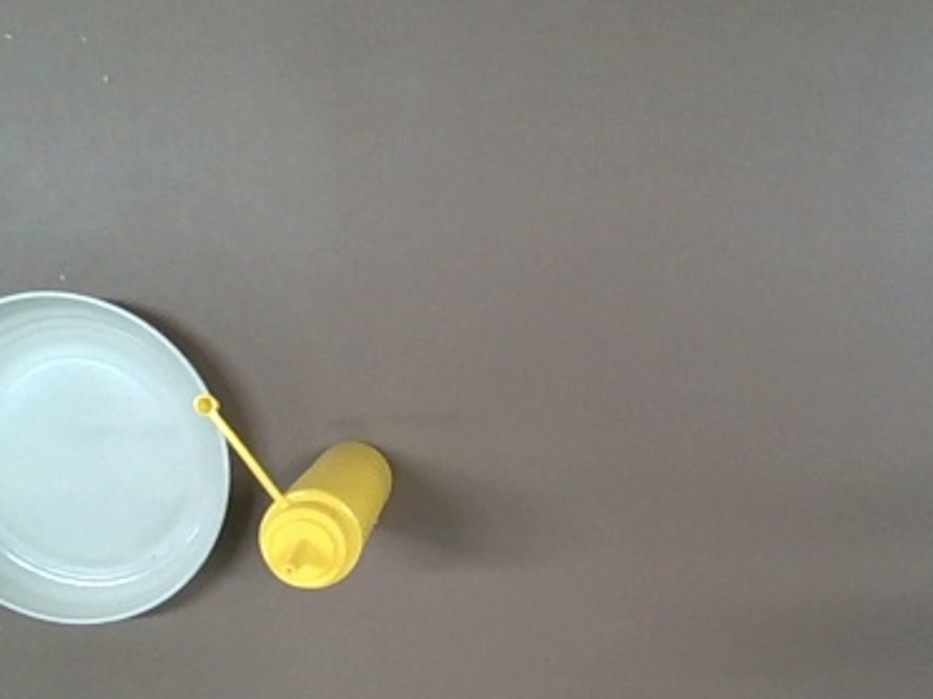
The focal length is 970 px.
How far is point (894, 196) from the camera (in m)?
0.542
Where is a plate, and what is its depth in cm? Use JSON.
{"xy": [66, 477], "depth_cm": 58.9}
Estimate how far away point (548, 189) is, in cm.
54.8
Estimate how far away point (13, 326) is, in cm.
56.4
